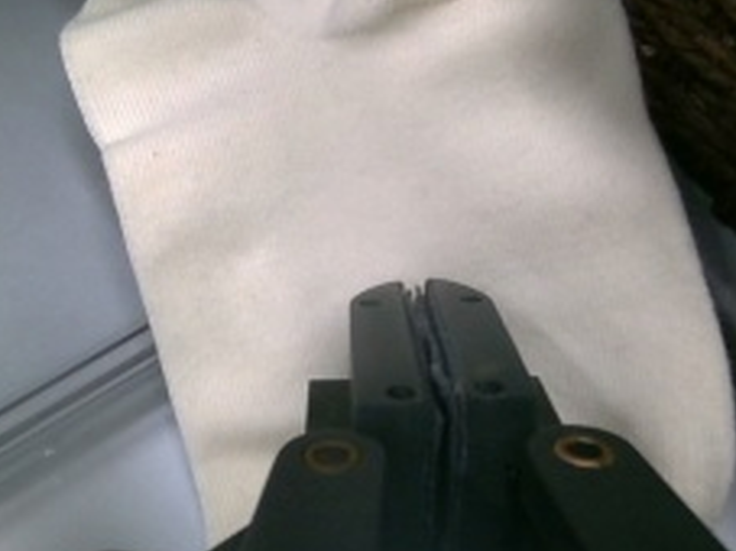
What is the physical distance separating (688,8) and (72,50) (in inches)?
3.88

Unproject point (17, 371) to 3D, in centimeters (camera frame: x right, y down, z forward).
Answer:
(-5.9, 1.6, 11.6)

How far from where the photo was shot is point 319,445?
6.4cm

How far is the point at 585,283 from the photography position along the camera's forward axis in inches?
3.62

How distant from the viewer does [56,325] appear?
119 millimetres

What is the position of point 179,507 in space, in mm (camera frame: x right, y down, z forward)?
(-29, 36, 107)

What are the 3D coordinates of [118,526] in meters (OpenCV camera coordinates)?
(-0.038, 0.038, 0.105)

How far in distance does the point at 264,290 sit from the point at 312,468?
4.1cm

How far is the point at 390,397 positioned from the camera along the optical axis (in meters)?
0.071

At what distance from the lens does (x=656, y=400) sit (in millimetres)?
86

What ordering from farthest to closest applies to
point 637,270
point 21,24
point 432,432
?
1. point 21,24
2. point 637,270
3. point 432,432

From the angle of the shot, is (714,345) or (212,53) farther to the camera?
(212,53)

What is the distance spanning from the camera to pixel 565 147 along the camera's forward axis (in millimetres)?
96

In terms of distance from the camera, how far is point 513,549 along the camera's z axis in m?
0.070

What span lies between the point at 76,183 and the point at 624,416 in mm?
103

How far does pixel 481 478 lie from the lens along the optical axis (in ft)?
0.227

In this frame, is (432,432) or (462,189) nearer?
(432,432)

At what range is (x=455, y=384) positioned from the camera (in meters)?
0.071

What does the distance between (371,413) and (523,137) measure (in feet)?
0.159

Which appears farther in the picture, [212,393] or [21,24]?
[21,24]

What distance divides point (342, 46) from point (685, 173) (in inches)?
2.77

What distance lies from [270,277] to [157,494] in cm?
4.0

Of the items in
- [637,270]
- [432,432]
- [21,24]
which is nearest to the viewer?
[432,432]
